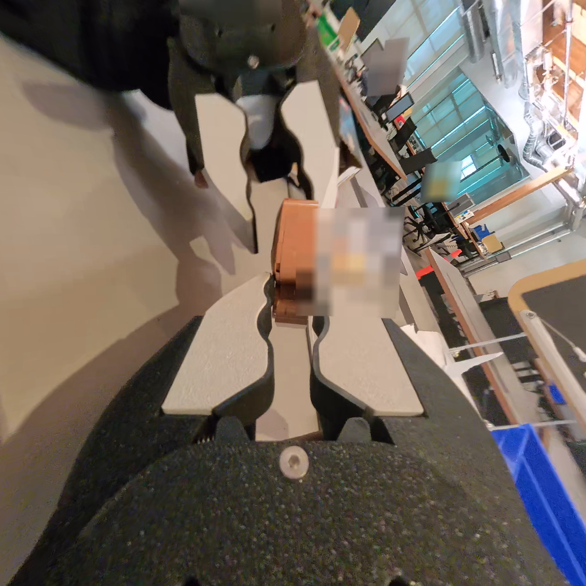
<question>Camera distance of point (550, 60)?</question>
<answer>approx. 4.308 metres</answer>
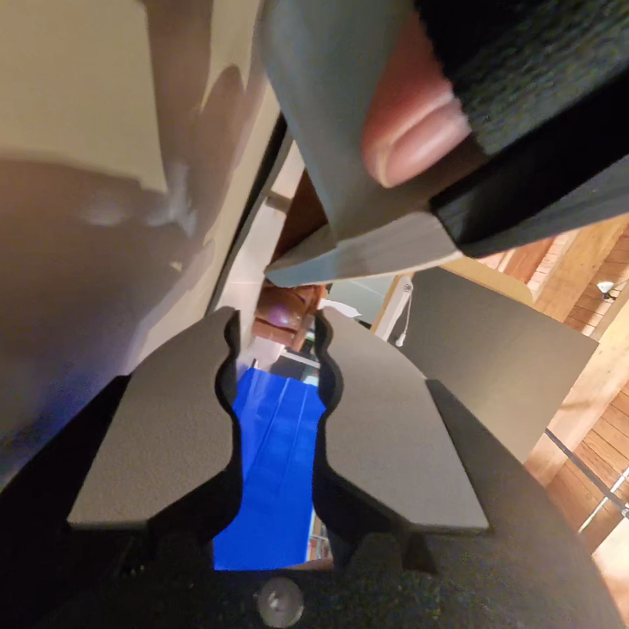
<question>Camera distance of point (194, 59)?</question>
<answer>approx. 0.096 metres</answer>
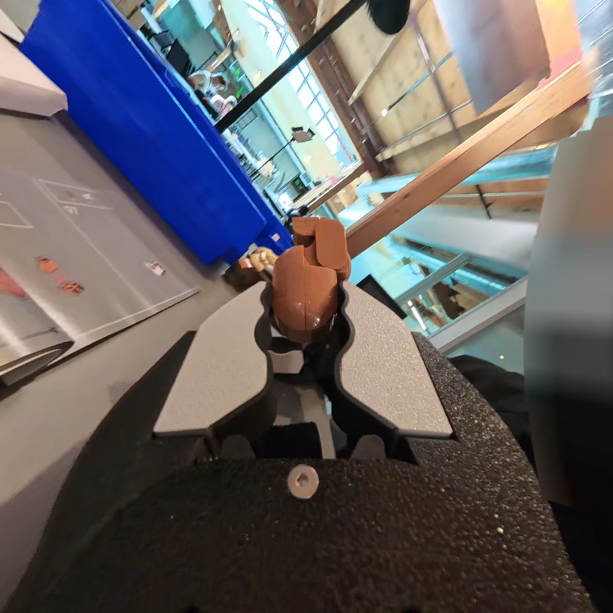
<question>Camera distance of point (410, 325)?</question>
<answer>approx. 4.562 metres</answer>
